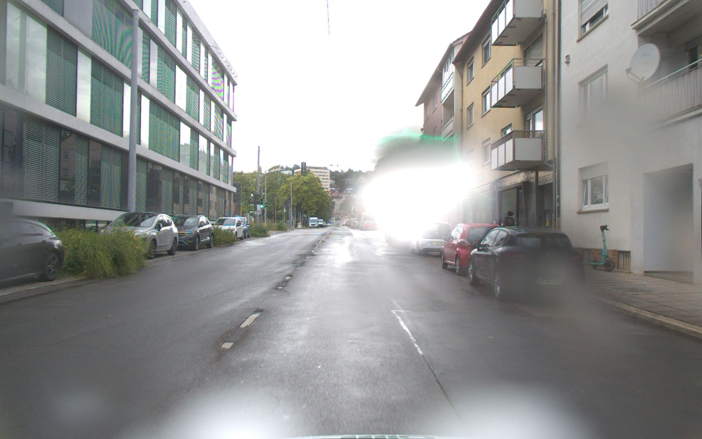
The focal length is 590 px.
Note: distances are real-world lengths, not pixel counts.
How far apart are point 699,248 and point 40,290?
562 inches

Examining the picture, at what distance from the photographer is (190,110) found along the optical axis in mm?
44443

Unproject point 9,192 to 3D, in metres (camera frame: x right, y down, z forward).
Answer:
(-12.09, -0.76, 20.54)

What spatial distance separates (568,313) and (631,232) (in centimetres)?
669

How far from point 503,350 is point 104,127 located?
2628 centimetres

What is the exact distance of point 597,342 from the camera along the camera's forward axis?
25.9ft

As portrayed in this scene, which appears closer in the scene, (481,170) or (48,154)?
(48,154)

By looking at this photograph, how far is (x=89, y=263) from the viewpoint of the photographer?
49.1 ft

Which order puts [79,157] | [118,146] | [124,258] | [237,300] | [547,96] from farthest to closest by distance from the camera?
1. [118,146]
2. [79,157]
3. [547,96]
4. [124,258]
5. [237,300]

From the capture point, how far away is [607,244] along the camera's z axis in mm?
16922

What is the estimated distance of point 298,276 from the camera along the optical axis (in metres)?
15.7

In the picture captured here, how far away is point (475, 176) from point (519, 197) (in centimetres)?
591

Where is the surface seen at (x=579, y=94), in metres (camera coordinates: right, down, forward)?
(7.50, -3.89, 19.88)

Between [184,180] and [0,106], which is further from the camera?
[184,180]

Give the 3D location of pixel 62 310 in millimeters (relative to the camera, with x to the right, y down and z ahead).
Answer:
(-4905, 1506, 9847)

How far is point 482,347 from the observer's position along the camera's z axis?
7.25 metres

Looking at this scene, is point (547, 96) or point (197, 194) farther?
point (197, 194)

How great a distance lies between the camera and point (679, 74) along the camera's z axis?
16.0m

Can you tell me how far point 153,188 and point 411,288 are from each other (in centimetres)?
2633

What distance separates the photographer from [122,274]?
1620 centimetres

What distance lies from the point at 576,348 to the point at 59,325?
7.06m

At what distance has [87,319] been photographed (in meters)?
8.98

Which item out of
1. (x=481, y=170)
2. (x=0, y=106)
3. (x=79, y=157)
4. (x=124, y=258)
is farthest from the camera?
(x=481, y=170)
